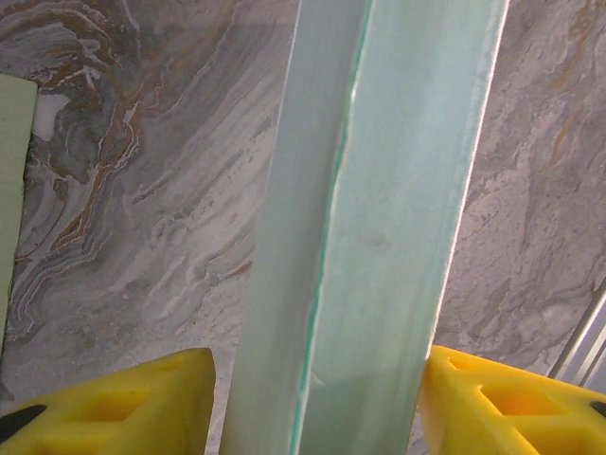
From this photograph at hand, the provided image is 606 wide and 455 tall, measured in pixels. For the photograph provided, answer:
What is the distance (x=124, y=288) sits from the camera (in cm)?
17.5

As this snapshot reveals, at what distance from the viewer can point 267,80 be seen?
17.1cm

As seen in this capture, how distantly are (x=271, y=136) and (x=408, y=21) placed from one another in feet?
0.363

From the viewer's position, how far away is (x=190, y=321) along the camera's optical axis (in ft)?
0.594

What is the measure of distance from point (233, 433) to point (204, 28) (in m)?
0.161

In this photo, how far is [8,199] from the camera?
0.537 ft

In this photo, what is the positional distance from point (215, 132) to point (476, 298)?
158mm

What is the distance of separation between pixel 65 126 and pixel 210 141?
0.063m

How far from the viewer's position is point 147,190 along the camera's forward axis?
17.1cm

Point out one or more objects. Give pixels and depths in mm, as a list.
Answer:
- light green flat cardboard sheet [11, 190]: 163 mm
- pale mint-green folded paper box [379, 209]: 74 mm

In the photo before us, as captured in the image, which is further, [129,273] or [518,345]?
[518,345]

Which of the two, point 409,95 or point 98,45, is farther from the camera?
point 98,45

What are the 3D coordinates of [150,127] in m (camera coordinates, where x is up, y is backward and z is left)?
(0.046, -0.168, 0.072)

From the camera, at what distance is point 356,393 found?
77 millimetres

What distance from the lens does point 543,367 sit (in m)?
0.208

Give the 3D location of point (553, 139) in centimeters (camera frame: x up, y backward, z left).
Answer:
(4.6, -19.1, -12.8)

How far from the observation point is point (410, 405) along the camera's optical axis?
0.081 m

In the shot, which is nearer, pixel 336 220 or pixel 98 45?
pixel 336 220
